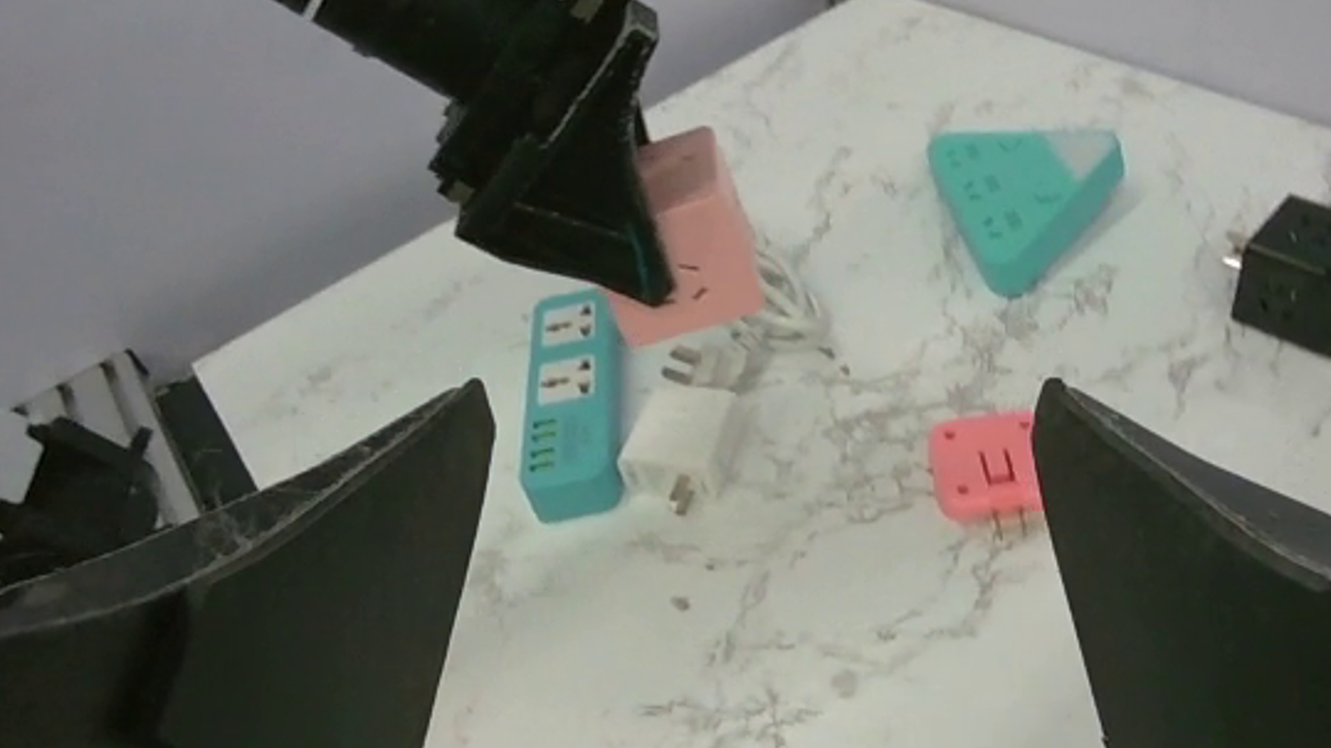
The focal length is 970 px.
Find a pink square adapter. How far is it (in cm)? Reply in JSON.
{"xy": [707, 235], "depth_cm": 36.5}
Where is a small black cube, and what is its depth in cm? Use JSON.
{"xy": [1314, 260], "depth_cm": 50.9}
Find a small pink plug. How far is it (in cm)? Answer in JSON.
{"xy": [981, 457], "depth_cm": 50.3}
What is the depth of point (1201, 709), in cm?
9.2
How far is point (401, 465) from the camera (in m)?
0.116
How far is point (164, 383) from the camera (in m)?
0.717
